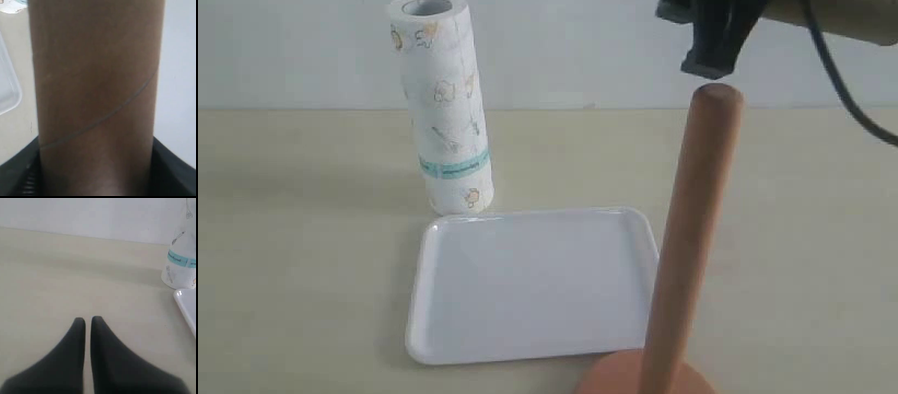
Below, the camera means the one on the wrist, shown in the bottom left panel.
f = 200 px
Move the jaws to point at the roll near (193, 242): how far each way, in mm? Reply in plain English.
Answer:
Jog 200 millimetres to the right and 14 millimetres up.
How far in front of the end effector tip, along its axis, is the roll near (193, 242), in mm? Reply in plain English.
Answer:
The roll near (193, 242): 292 millimetres.
